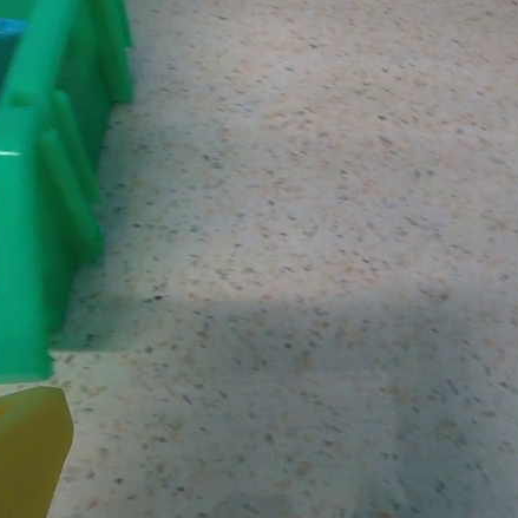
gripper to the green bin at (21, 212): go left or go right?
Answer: Left
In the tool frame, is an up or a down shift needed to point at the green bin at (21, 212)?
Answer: Up
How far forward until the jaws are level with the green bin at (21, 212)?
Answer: 0.036 m
